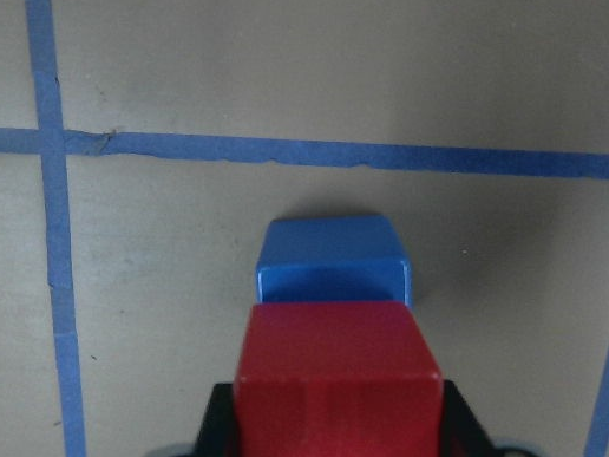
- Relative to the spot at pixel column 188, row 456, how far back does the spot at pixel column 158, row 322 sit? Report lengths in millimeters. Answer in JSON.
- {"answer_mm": 121}
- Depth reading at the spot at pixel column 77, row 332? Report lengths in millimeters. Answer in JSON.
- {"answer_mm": 238}
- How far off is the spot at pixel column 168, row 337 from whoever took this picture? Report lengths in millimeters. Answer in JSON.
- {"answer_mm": 238}
